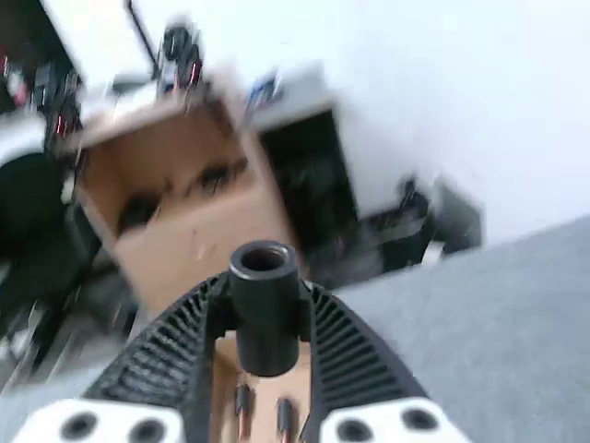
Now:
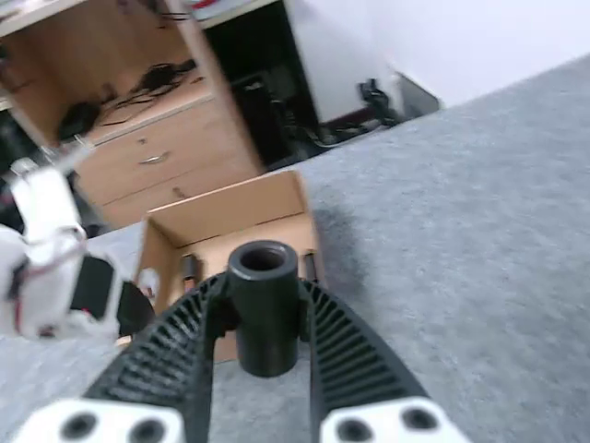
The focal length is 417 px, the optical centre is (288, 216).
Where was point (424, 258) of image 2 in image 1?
[476, 405]
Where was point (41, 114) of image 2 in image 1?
[106, 204]
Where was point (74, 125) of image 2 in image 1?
[135, 215]
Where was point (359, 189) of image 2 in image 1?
[409, 320]
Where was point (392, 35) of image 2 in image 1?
[431, 143]
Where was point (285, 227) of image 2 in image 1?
hidden
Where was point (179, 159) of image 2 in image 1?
[226, 249]
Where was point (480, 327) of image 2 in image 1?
out of view
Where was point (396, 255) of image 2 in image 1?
[448, 398]
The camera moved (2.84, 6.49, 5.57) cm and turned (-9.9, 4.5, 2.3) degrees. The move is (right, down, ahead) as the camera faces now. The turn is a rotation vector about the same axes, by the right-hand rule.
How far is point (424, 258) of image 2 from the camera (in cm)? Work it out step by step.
Match in image 1: (476, 405)
Lens distortion: small
Without the rotation = (476, 405) rotated by (9.9, -4.5, -2.3) degrees = (434, 313)
Disparity in y = 313 - 258 = 55 px
Pixels from centre = 313 - 216 = 97 px
Depth = (focal length * move down - pixels from centre * move ahead) / disparity = (417 * 6.49 - 97 * 5.57) / 55 = (2706.33 - 540.29) / 55 = 2166.04 / 55 = 39.4 cm
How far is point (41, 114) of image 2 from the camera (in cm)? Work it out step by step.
Match in image 1: (106, 204)
Lens distortion: small
Without the rotation = (106, 204) rotated by (9.9, -4.5, -2.3) degrees = (60, 137)
Disparity in y = 137 - 114 = 23 px
Pixels from centre = 137 - 216 = -79 px
Depth = (focal length * move down - pixels from centre * move ahead) / disparity = (417 * 6.49 - (-79) * 5.57) / 23 = (2706.33 - (-440.03)) / 23 = 3146.36 / 23 = 136.8 cm
